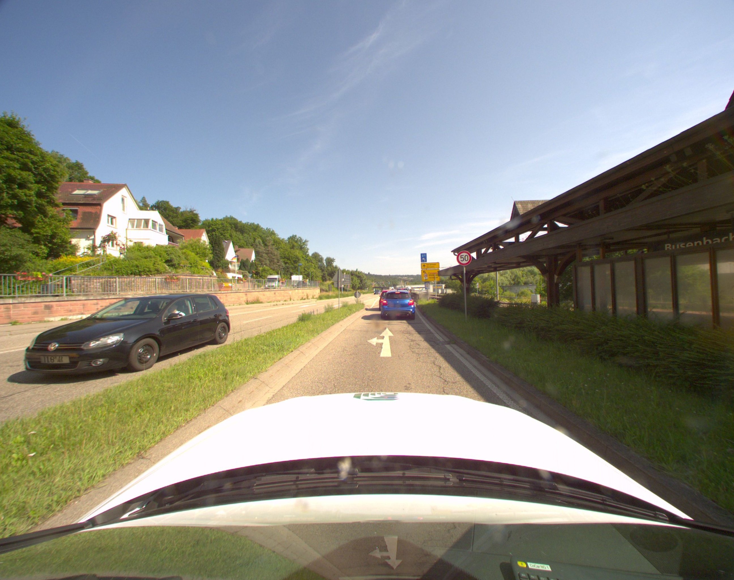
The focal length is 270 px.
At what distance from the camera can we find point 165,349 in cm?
577

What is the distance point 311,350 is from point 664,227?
8.35m

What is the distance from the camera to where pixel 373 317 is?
14.8 metres

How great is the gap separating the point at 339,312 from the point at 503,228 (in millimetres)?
9297

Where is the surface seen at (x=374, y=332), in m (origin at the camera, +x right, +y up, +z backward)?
(0.08, -1.51, -9.44)

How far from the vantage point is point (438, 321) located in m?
11.2

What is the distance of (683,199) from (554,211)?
626 centimetres

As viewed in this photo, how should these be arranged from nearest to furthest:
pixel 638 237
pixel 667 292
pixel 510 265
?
pixel 667 292 < pixel 638 237 < pixel 510 265

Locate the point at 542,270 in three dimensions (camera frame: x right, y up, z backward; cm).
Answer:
(677, 69, -1090)

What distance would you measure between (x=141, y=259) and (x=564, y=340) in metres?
30.0

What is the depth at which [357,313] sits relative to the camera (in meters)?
16.1

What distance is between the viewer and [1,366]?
18.5 ft

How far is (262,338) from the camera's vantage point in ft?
22.6

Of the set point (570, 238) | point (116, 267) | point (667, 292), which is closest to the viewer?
point (667, 292)

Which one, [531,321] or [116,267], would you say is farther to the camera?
[116,267]

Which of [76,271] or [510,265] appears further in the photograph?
[76,271]

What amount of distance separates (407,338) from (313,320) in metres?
4.36

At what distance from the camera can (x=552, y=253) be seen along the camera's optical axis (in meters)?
10.6

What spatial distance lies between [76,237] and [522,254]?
1528 inches

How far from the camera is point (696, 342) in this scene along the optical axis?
12.3 ft

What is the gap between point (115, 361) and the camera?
494cm

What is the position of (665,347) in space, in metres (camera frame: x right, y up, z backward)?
(4.33, -0.86, -4.06)

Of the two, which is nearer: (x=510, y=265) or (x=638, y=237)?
(x=638, y=237)
